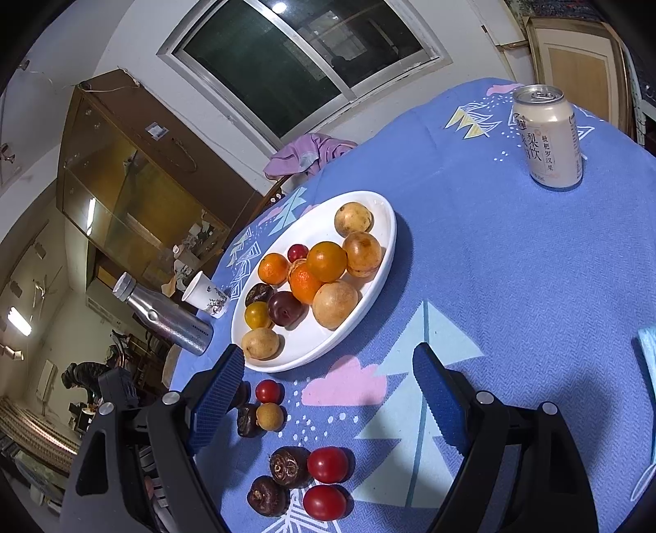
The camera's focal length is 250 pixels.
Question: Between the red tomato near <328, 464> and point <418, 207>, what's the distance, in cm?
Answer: Approx. 27.2 cm

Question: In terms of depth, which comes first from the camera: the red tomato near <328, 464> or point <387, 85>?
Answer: The red tomato near <328, 464>

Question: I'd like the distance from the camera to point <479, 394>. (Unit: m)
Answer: Approx. 0.072 m

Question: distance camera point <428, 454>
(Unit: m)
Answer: Approx. 0.126 m

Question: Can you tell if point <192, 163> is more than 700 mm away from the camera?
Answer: Yes

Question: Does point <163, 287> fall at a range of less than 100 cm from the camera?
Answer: No

